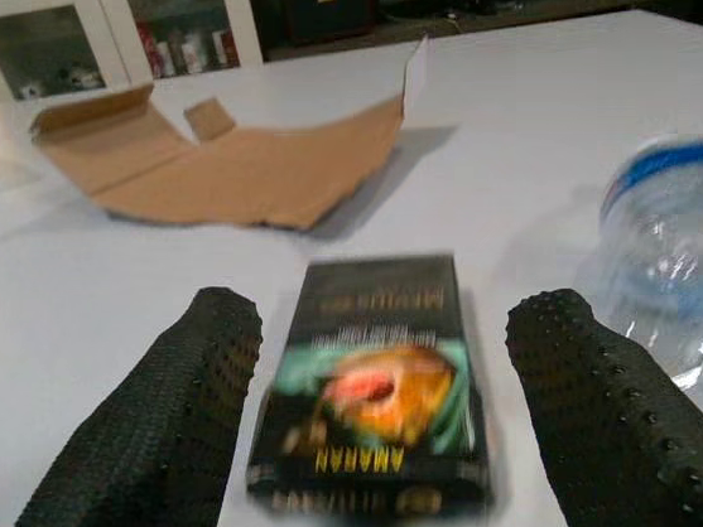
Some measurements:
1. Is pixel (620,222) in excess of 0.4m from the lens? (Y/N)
N
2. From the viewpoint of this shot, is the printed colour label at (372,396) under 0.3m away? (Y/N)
Y
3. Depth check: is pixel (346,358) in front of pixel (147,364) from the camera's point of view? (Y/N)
N
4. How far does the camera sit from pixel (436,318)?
0.162m
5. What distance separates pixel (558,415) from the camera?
0.083m
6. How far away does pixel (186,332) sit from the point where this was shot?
0.081m
